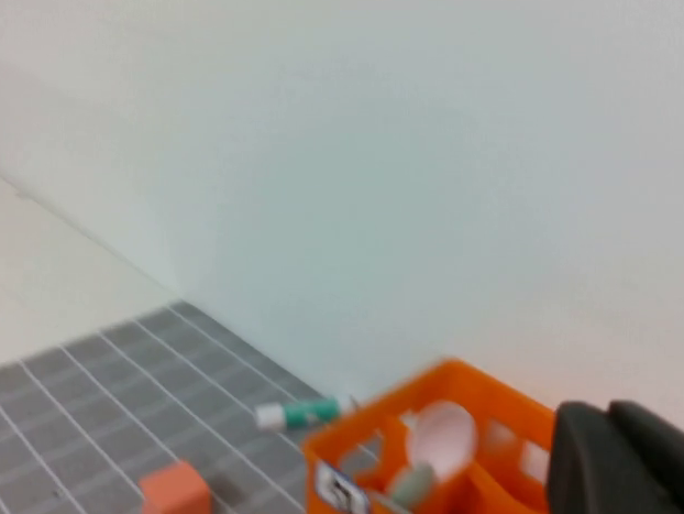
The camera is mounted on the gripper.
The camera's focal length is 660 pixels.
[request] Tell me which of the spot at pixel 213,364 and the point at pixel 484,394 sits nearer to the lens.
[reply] the point at pixel 484,394
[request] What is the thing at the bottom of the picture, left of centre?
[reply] An orange block
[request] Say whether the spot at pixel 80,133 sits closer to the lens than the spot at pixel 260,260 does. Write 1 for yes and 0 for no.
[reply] 0
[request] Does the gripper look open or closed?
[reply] It looks closed, or nearly so.
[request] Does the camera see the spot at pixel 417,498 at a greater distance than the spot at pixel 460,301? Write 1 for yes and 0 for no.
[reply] 0
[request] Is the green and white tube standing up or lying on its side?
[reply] It is lying on its side.
